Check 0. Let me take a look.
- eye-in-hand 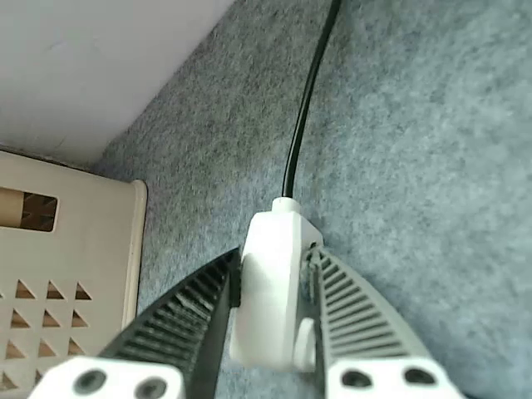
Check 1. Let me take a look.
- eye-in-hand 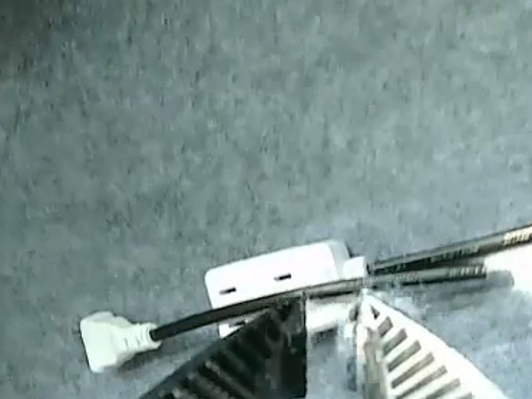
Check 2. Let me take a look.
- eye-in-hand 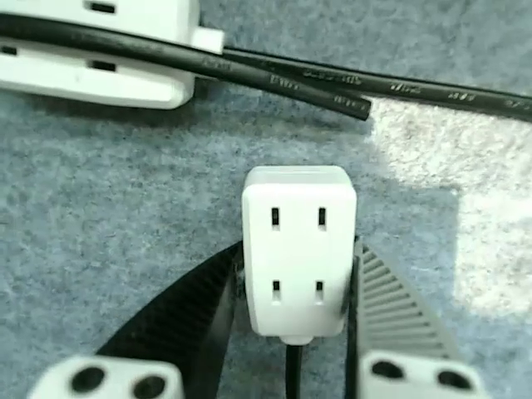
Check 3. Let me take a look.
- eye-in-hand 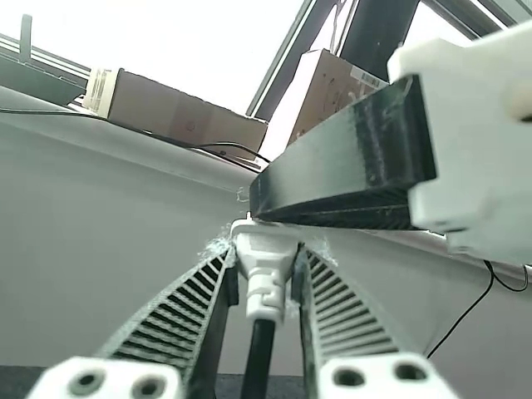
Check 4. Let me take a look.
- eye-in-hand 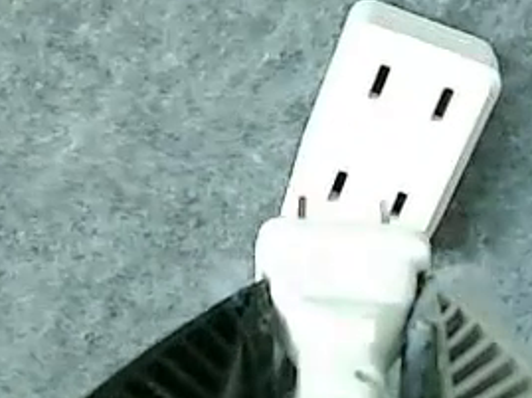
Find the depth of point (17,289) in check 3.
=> Close to 367 mm.
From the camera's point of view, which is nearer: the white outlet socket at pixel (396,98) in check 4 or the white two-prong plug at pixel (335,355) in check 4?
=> That's the white two-prong plug.
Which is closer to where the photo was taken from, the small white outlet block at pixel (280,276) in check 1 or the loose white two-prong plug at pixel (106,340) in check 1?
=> The small white outlet block is closer to the camera.
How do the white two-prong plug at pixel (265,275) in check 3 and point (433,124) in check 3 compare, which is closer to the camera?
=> Point (433,124) in check 3 is nearer.
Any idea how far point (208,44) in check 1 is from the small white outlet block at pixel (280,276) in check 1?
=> It comes to 88 mm.
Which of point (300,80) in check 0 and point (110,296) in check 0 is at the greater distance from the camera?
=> Point (110,296) in check 0.
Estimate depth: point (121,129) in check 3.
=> Estimated at 367 mm.
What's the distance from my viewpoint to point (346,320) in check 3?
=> It's 92 mm away.
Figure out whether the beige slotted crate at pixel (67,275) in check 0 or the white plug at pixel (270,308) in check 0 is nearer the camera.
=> That would be the white plug.
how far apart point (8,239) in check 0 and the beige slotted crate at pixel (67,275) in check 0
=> 50 mm
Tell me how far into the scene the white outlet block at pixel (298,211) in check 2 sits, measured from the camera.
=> Around 98 mm.
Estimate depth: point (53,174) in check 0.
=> Around 313 mm.
